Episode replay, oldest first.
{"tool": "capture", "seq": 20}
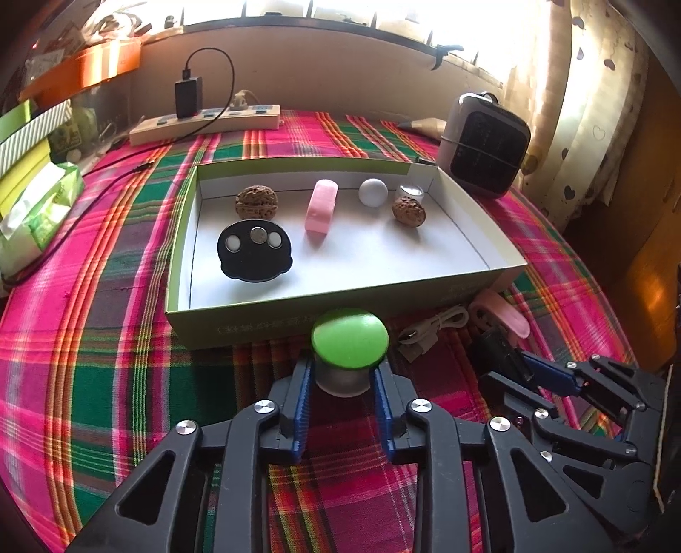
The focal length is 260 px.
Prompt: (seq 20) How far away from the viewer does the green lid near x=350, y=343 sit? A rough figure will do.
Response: The depth is 106 millimetres.

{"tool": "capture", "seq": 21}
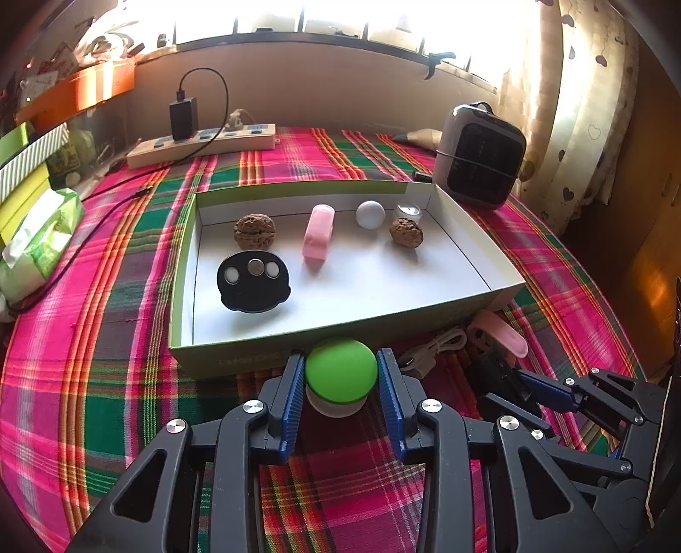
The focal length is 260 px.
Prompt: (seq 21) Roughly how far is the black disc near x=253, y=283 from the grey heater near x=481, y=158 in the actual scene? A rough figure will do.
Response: 300 millimetres

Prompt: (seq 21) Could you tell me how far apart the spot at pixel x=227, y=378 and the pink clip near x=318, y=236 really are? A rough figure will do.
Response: Somewhere around 114 millimetres.

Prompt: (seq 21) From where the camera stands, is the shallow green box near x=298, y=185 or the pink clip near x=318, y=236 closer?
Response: It looks like the pink clip is nearer.

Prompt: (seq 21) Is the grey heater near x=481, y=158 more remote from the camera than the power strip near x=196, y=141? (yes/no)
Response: no

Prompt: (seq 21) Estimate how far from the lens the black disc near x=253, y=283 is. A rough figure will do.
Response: Depth: 153 millimetres.

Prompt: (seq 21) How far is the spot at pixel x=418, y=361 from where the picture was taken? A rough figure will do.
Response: Estimated at 142 millimetres.

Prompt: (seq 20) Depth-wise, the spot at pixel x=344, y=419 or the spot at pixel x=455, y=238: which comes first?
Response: The nearer one is the spot at pixel x=344, y=419.

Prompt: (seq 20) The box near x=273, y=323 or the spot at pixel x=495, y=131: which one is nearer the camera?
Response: The box near x=273, y=323, I think.

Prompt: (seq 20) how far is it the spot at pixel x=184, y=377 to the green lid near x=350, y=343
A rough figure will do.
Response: Approximately 88 millimetres.

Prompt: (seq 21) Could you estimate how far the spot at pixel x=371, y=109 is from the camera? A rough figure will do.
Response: That's 498 millimetres.

